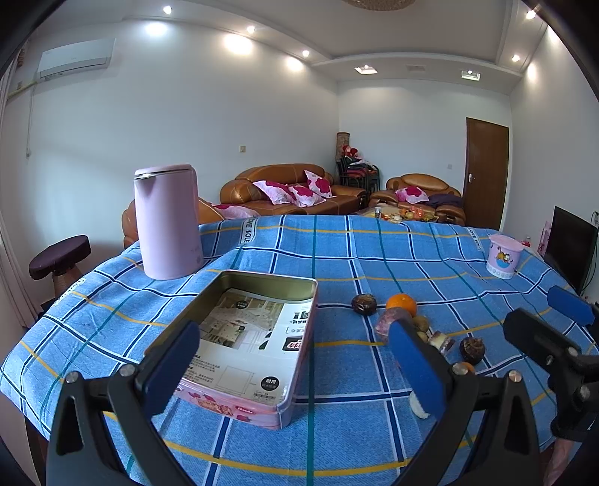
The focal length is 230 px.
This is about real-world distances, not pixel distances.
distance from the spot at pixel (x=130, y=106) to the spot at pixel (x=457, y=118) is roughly 4.80 metres
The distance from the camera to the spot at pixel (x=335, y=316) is 0.31 metres.
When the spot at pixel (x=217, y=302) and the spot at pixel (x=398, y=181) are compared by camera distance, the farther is the spot at pixel (x=398, y=181).
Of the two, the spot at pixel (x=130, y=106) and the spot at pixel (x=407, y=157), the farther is the spot at pixel (x=407, y=157).
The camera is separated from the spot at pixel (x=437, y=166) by 3.30 metres.
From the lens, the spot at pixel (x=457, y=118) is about 2.74 metres away.
